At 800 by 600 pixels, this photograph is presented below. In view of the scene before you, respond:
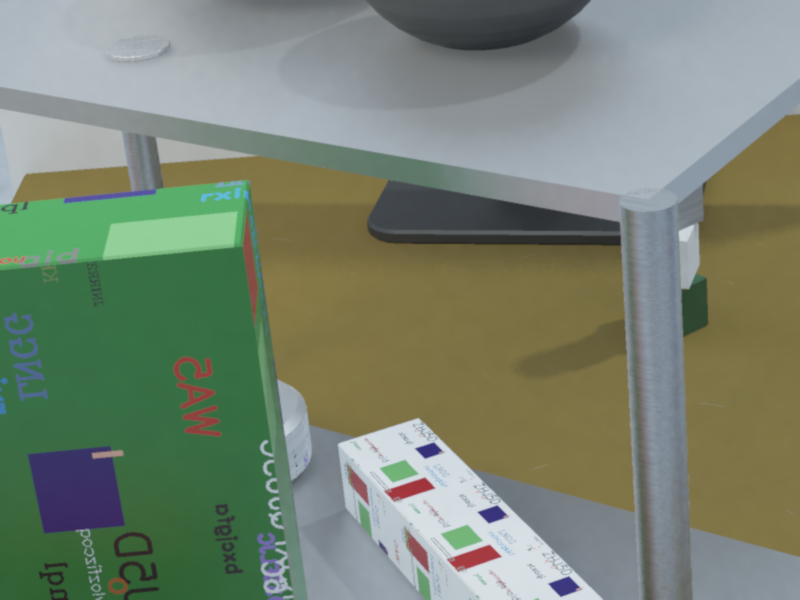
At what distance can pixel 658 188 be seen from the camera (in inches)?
24.53

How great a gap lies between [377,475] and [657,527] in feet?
1.129

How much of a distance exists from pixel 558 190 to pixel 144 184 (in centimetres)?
50.6

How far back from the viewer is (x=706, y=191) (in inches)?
53.99

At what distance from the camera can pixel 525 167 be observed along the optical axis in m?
0.648

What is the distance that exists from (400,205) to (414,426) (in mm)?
369

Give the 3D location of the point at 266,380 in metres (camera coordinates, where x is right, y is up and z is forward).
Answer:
(-0.044, -0.026, 0.662)

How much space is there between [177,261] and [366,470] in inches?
15.10

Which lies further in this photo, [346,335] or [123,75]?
[346,335]

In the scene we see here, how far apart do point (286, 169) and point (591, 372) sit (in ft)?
1.292

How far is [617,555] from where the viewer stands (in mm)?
978

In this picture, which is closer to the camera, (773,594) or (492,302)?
(773,594)

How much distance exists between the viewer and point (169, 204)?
0.658 m

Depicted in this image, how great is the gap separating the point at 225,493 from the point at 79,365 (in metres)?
0.065

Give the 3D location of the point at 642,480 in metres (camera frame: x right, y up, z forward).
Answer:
(0.078, -0.058, 0.654)

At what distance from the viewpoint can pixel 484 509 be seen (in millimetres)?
953

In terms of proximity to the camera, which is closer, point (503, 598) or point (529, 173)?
point (529, 173)

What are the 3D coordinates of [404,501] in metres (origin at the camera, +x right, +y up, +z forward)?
(0.002, -0.096, 0.966)

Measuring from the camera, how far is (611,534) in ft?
3.263

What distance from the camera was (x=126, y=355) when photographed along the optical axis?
64.1cm

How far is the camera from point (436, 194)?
1.385 meters

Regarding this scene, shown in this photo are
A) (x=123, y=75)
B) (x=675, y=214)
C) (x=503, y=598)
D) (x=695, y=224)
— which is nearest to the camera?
(x=675, y=214)

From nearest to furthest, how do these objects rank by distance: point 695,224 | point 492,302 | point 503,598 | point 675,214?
point 675,214, point 503,598, point 695,224, point 492,302
